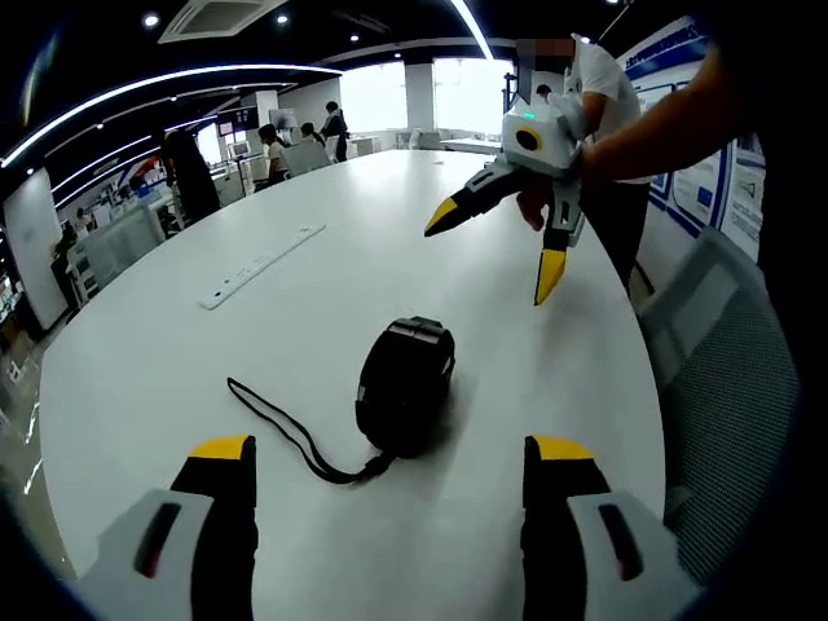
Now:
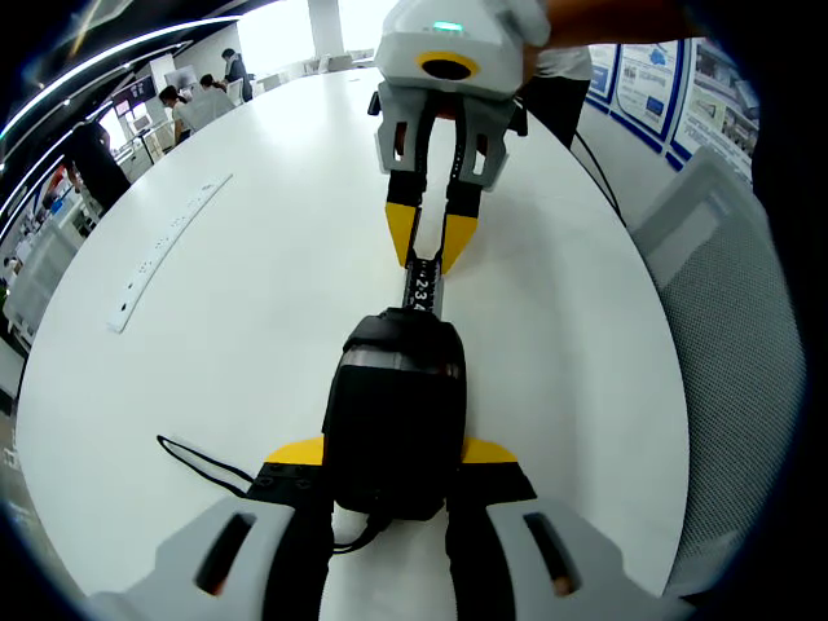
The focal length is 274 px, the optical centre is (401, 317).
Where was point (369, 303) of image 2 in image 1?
hidden
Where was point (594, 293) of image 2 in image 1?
[586, 356]
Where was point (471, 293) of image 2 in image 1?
[485, 341]
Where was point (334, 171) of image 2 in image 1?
[408, 243]
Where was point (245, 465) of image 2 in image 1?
[293, 411]
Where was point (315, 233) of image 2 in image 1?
[385, 284]
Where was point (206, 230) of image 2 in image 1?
[301, 262]
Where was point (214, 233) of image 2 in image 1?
[308, 265]
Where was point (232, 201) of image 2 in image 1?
[325, 246]
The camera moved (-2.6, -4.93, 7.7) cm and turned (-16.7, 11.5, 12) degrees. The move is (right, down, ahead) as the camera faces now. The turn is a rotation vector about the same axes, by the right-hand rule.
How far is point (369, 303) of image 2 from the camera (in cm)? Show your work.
Match in image 1: hidden, so can't triangulate
Depth ≈ 19.1 cm
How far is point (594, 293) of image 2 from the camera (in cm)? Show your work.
Match in image 1: (586, 356)
Lens distortion: too large to triangulate
Depth ≈ 19.4 cm
